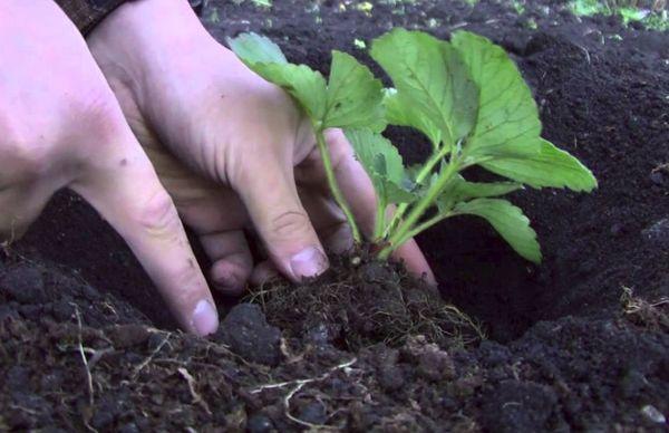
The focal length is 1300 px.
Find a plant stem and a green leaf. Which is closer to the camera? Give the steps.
Plant stem: at (336, 185), depth ≈ 50.3 cm
Green leaf: at (497, 100), depth ≈ 44.1 cm
Depths: 44.1 < 50.3
Closer to the camera: green leaf
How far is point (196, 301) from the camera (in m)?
0.483
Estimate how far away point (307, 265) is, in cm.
50.2
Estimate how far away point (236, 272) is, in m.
0.558
